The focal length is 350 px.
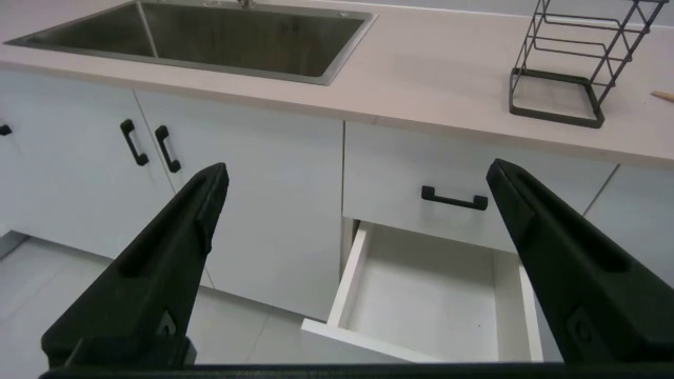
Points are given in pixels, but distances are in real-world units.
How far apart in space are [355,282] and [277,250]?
8.57 inches

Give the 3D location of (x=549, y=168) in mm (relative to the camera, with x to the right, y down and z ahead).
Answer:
(303, -39, 491)

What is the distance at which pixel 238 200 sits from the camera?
0.72m

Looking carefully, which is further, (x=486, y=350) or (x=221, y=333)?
(x=221, y=333)

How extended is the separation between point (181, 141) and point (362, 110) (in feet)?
1.19

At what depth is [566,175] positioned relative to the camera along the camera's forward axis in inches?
19.31

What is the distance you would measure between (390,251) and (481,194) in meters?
0.32

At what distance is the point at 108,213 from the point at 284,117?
63.7cm

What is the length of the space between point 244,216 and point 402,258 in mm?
369

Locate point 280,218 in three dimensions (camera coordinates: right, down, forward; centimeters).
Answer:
(-11.5, 4.7, 72.0)

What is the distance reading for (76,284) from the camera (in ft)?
3.66

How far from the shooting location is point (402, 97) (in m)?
0.53

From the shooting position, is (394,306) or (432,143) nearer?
(432,143)

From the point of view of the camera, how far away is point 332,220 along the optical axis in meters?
0.68

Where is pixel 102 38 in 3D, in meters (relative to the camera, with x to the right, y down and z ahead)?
(-0.583, -0.395, 0.863)

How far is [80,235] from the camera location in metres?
1.03

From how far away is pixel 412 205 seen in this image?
0.60 metres

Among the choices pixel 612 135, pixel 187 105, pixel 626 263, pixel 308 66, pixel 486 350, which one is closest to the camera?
pixel 626 263

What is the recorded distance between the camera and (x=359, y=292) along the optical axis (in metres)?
0.74

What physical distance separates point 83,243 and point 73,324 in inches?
48.33

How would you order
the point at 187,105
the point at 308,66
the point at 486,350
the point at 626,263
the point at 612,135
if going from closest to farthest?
the point at 626,263, the point at 612,135, the point at 187,105, the point at 486,350, the point at 308,66

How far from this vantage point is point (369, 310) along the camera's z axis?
716 millimetres
